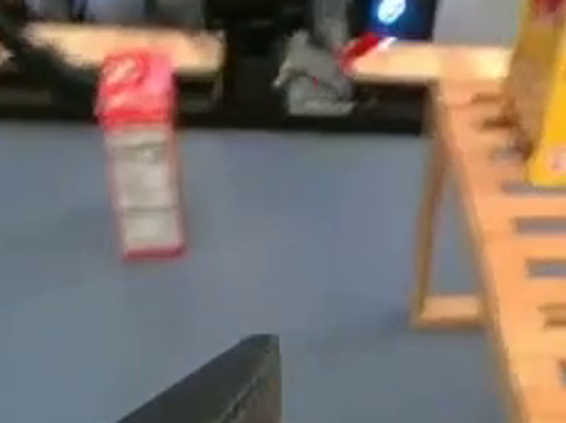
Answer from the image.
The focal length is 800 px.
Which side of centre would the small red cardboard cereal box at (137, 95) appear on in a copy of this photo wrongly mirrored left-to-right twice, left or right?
Left.
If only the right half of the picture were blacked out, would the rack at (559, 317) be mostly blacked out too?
Yes.
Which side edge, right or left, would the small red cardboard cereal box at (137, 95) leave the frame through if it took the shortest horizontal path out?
Left.
